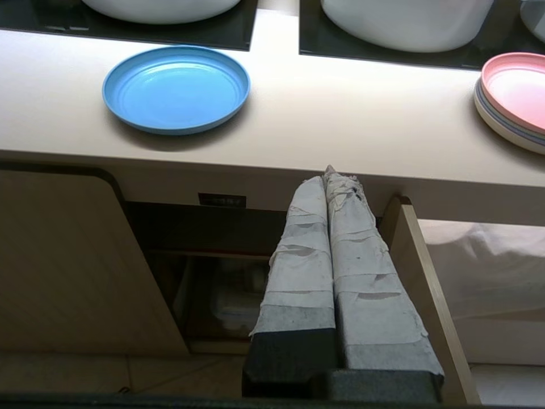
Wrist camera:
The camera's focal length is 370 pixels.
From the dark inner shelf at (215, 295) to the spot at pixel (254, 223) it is 241 mm.
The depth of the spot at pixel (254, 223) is 923 mm.
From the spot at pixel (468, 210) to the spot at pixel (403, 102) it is 192 mm.
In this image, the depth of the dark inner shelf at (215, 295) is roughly 1007 mm.
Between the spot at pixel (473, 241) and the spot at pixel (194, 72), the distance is 672 mm.
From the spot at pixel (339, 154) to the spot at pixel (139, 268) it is 422 mm.
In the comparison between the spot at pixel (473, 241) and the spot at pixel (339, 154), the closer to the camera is the spot at pixel (339, 154).
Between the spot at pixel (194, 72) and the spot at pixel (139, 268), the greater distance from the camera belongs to the spot at pixel (139, 268).
